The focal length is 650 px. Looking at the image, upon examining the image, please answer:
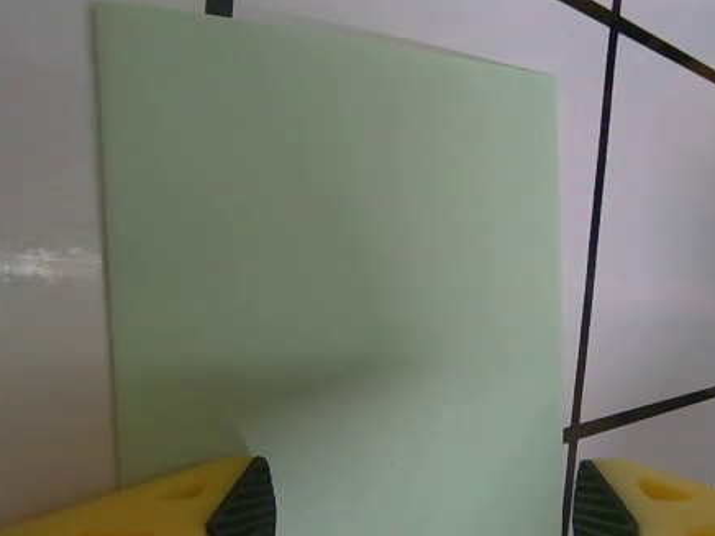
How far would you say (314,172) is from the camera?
100 millimetres

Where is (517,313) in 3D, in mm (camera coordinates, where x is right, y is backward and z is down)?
(34, -136, 10)

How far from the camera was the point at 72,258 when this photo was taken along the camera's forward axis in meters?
0.081

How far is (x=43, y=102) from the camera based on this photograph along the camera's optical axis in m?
0.077

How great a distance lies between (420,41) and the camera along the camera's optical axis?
0.111 metres

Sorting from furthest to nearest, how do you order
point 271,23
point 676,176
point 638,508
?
point 676,176 > point 271,23 > point 638,508

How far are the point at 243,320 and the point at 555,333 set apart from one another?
8.0cm

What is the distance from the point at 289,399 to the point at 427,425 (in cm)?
3.3

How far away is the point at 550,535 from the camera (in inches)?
6.07

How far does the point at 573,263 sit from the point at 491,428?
43 millimetres

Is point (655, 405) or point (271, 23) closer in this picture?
point (271, 23)

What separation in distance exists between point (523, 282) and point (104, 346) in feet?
0.280

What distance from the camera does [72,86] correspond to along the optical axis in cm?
7.8

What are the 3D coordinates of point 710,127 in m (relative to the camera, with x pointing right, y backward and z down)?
(0.108, -0.188, -0.043)

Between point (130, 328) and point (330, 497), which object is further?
point (330, 497)

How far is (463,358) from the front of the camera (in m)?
0.127

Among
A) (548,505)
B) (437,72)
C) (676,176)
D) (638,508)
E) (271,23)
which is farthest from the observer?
(676,176)

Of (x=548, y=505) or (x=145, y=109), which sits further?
(x=548, y=505)

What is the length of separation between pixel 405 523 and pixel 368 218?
58 mm

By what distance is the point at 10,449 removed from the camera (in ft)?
0.259

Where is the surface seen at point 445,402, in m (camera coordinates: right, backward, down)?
(0.017, -0.125, 0.026)

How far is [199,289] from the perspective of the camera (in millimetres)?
91
